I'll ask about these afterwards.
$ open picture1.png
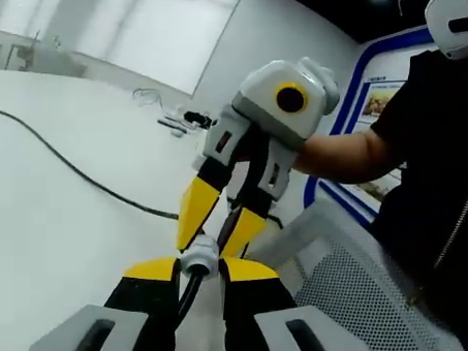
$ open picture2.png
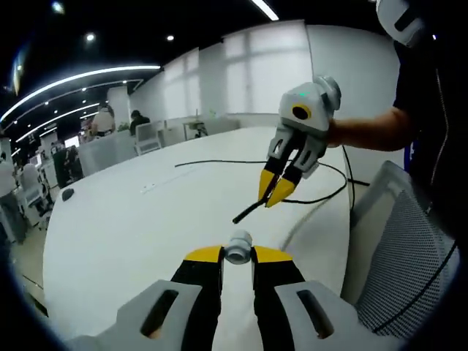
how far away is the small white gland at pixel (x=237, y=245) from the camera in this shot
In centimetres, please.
11.6cm
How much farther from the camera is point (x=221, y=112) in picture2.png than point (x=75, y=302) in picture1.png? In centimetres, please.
280.1cm
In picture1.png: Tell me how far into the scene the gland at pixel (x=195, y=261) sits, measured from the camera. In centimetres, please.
11.7cm
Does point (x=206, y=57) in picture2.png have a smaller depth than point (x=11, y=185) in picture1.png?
nope
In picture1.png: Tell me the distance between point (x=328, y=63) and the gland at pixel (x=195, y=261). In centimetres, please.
265.8cm
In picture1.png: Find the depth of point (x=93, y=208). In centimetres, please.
25.4cm
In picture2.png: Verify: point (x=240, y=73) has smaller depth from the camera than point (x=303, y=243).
nope
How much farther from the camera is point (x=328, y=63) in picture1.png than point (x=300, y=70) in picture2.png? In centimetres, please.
33.3cm
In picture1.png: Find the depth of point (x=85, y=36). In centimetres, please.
177.5cm
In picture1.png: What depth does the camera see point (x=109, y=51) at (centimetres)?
189.1cm
